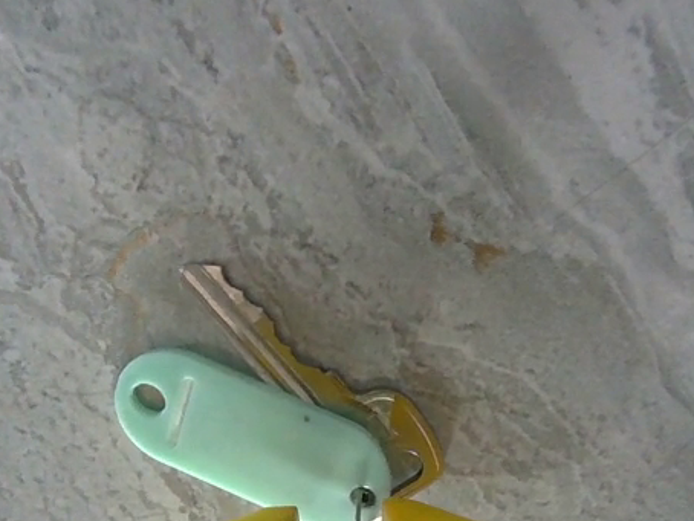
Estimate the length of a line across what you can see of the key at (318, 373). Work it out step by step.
True size ≈ 5.3 cm
Edge pixels: (197, 265), (436, 478)
Size in the image = √((436 - 197)² + (478 - 265)²) = 320 px
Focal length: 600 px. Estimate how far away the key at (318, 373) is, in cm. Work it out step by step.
Distance = focal length · true size / size in the image = 600 · 5.3 / 320 = 9.9 cm
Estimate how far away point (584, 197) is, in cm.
8.3
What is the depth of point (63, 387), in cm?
10.5
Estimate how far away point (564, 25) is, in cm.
7.7
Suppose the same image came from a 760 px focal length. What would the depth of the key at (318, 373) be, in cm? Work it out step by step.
Distance = focal length · true size / size in the image = 760 · 5.3 / 320 = 12.6 cm
